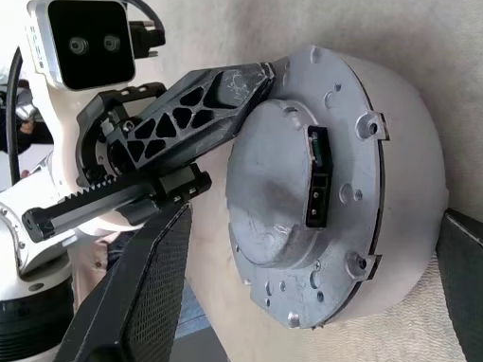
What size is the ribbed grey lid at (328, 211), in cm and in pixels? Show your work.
Real span ≈ 8.1 cm
Opposite edges: (295, 328), (371, 64)
Span in pixels = √((371 - 295)² + (328 - 64)²) = 275 px
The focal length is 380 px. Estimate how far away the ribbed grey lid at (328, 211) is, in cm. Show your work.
Depth = focal length × real span / span in pixels = 380 × 8.1 / 275 = 11.2 cm
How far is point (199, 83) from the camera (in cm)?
13.3
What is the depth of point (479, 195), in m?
0.099
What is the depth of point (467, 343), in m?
0.082
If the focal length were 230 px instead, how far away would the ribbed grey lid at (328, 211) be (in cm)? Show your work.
Depth = focal length × real span / span in pixels = 230 × 8.1 / 275 = 6.8 cm
